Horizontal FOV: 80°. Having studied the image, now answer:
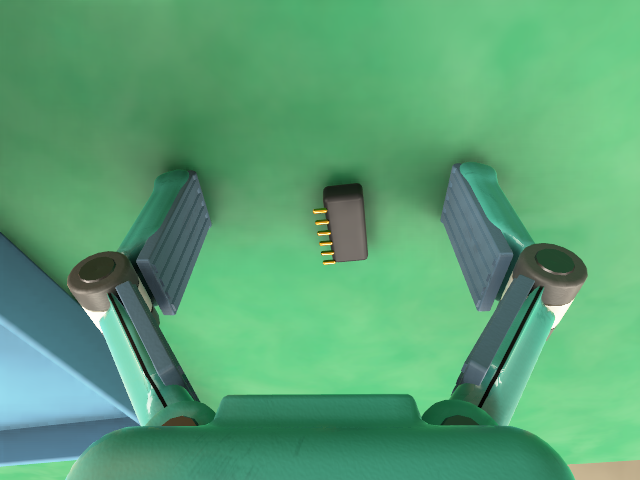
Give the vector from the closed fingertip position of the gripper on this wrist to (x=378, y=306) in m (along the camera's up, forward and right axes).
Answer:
(-0.045, 0.047, 0.026)

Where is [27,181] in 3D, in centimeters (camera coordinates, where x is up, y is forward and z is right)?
(2.1, 13.7, -10.4)

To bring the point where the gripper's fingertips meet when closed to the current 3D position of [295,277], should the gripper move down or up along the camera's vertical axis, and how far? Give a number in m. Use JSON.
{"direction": "down", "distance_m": 0.030}

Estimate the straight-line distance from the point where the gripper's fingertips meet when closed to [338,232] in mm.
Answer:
13

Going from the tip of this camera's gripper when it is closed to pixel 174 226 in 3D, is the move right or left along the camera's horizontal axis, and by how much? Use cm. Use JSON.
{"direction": "left", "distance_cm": 4.4}

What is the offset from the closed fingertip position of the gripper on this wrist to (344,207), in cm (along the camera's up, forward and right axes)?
(-0.3, -0.5, 0.7)

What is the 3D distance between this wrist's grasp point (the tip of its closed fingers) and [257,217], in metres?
0.028

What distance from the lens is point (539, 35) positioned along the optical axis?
102mm

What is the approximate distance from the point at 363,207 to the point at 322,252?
2.4 centimetres

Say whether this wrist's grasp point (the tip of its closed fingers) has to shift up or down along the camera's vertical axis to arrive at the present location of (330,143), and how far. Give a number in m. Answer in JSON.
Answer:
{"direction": "up", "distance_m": 0.018}

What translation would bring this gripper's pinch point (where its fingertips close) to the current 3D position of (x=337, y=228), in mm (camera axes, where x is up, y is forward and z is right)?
(-10, 2, 5)

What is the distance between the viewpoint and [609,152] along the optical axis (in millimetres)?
126

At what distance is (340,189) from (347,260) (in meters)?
0.031

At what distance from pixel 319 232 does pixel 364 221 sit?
0.054ft

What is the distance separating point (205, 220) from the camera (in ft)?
0.463

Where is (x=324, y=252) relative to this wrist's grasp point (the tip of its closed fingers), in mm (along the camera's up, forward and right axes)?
(-18, 7, 0)

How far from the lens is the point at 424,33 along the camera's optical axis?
0.336ft

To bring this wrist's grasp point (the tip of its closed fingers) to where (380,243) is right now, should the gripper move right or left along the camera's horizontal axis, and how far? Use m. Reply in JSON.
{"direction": "right", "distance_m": 0.023}

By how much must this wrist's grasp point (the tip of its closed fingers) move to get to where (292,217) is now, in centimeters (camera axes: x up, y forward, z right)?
(-0.5, 1.0, -1.2)

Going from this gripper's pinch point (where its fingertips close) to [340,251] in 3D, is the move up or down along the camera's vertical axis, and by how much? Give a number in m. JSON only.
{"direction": "down", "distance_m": 0.018}
